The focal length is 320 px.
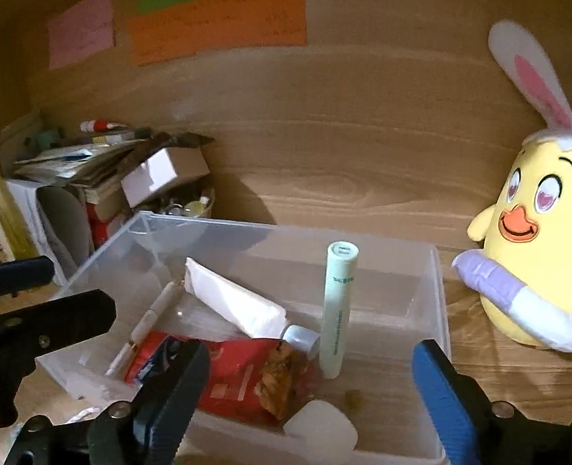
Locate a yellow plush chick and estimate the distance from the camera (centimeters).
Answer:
(569, 241), 14.6 centimeters

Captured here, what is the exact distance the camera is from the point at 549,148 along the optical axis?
0.552 feet

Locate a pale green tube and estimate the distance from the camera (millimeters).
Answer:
[337, 308], 169 millimeters

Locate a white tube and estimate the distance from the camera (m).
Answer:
(237,305), 0.253 m

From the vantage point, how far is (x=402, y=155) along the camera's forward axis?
0.974ft

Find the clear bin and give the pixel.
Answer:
(437, 334)

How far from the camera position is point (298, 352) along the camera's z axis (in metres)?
0.204

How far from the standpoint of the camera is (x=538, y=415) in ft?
0.497

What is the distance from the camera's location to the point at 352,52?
0.852 ft

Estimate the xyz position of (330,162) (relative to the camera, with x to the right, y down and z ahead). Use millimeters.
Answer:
(45, -73, 323)

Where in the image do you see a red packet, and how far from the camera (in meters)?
[237,381], 0.184 meters

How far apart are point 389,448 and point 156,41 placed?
0.434m

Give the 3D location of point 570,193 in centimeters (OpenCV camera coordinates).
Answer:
(18.4, -3.2, 14.7)

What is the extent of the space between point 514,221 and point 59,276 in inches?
17.37

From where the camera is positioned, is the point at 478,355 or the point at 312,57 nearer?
the point at 478,355

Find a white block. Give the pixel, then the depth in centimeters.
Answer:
[325,425], 14.5 centimeters

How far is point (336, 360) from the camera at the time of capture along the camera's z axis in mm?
196

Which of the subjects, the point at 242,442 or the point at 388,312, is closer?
the point at 242,442

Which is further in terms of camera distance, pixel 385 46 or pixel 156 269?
pixel 156 269

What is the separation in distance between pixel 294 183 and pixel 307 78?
11.5cm

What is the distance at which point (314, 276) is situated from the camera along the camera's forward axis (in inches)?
10.19

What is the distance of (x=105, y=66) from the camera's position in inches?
12.83

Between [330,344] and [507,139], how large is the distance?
0.257m
